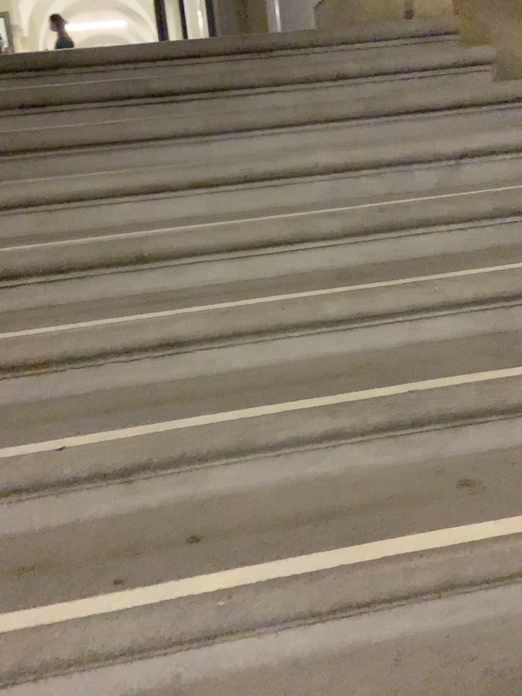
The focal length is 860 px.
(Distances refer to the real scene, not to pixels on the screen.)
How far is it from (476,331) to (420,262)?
0.26 m

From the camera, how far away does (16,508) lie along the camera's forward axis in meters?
1.58

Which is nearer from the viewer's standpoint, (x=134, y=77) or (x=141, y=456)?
(x=141, y=456)

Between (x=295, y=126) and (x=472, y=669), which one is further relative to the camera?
(x=295, y=126)

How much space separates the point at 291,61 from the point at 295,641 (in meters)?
2.33

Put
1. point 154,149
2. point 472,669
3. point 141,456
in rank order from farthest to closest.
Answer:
point 154,149 → point 141,456 → point 472,669

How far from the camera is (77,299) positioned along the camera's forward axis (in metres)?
2.05

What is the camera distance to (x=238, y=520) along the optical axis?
1.54 meters

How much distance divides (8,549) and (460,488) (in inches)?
31.5

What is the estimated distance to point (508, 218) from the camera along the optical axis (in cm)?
229

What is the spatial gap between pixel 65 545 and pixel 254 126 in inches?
63.1

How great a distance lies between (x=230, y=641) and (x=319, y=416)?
0.45 meters

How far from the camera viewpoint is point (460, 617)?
4.61 ft

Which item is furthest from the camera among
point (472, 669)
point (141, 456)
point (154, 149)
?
point (154, 149)

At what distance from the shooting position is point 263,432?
1643 millimetres

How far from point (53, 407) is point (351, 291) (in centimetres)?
71

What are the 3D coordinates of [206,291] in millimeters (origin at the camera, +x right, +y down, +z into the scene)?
(-131, -137, 2062)

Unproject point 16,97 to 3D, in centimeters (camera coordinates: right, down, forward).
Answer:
(-85, -87, 296)

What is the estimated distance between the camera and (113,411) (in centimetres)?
174

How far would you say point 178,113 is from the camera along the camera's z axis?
2767 millimetres

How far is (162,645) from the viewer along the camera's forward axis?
1363 millimetres

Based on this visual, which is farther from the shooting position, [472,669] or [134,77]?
[134,77]

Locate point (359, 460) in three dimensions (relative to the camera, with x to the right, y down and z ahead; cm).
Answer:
(19, 22, 168)
